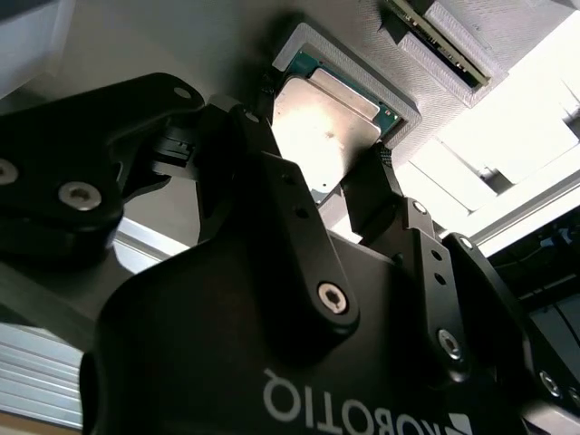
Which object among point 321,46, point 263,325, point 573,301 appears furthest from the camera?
point 573,301

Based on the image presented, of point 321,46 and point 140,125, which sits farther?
point 321,46

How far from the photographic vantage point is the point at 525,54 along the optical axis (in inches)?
5.09

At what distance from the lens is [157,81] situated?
10.8 centimetres

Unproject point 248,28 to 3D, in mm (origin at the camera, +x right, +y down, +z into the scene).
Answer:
(-15, -69, 132)

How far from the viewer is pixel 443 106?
14.5 cm

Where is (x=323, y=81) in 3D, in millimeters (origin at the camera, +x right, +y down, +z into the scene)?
(13, -49, 130)

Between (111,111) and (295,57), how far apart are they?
0.224 ft

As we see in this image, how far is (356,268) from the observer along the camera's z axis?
0.091 m

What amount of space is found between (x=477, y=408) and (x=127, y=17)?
0.161 m

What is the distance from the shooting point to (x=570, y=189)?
0.577 feet

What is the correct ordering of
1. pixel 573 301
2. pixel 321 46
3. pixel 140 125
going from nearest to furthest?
pixel 140 125 < pixel 321 46 < pixel 573 301

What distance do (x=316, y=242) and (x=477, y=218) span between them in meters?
0.149

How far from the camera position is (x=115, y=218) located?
6.6 cm

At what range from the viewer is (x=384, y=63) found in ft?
0.447

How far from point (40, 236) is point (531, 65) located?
0.173 metres

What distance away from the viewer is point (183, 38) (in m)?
0.134

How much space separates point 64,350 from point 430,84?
34.9cm

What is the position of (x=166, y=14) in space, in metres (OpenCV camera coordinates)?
(-0.044, -0.073, 0.129)

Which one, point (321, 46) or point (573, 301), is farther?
point (573, 301)

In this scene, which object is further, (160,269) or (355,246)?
(355,246)

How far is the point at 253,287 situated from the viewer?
7.5 centimetres

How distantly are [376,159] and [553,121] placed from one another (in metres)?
0.083
